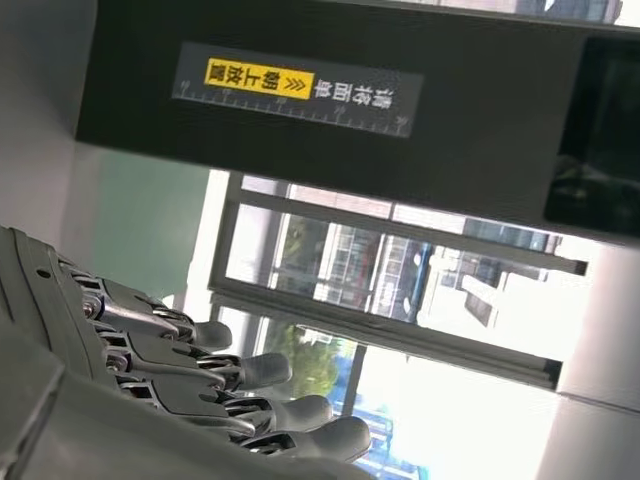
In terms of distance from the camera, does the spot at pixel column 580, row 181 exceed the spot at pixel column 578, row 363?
No
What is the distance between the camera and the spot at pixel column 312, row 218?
About 87.4 inches
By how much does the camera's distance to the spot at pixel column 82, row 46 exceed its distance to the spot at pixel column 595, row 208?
About 1.9 inches
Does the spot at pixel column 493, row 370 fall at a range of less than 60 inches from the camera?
No
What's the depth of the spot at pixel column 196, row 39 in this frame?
About 14.2 inches
